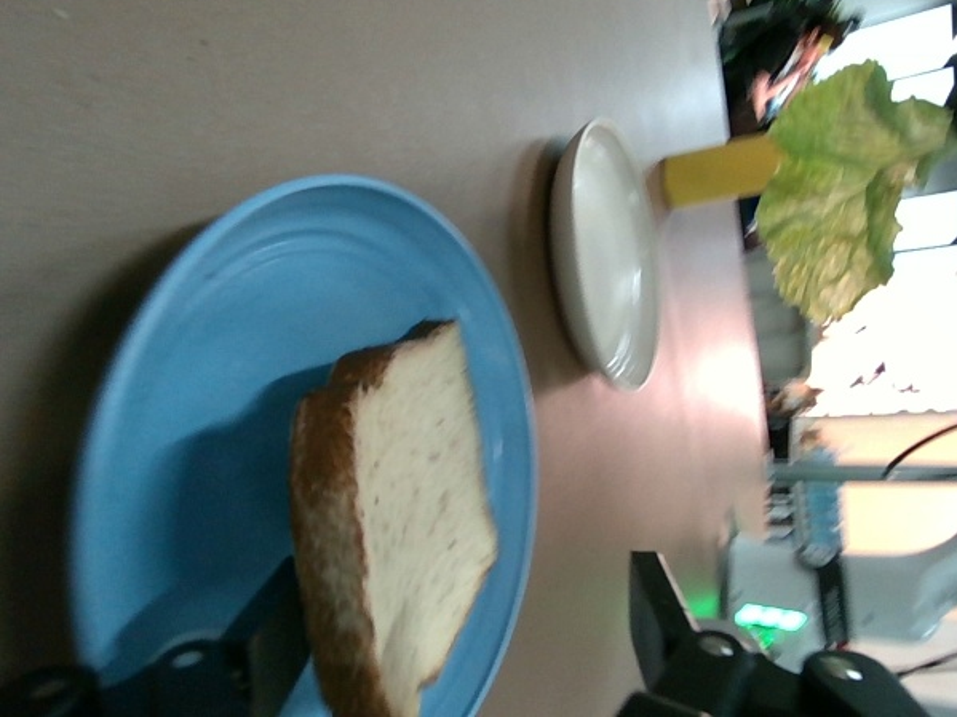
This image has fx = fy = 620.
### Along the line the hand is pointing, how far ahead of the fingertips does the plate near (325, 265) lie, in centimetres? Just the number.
5.1

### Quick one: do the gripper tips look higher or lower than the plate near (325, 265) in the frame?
lower

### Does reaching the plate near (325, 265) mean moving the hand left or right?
left

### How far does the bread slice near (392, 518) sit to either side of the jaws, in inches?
0.7 to the left

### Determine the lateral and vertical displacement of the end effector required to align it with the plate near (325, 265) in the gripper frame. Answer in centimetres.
5.4 to the left, then 8.3 up

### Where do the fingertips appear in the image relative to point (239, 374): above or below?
below

